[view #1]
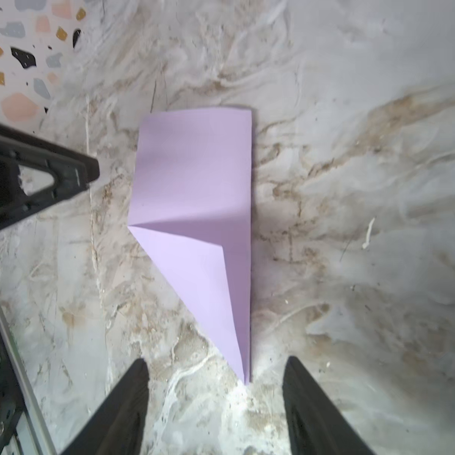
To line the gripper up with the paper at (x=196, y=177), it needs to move 0.014 m to the left.
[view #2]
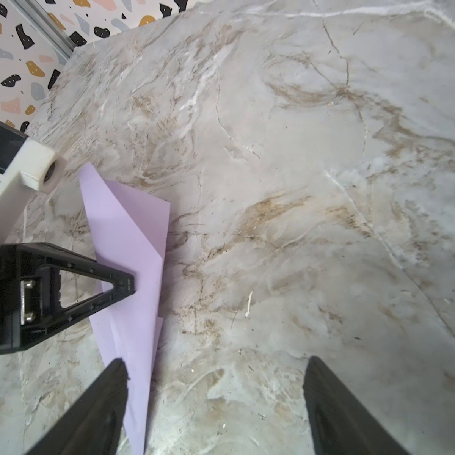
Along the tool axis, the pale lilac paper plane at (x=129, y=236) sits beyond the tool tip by 0.126 m.
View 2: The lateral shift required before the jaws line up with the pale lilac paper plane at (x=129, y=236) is 0.071 m to the left.
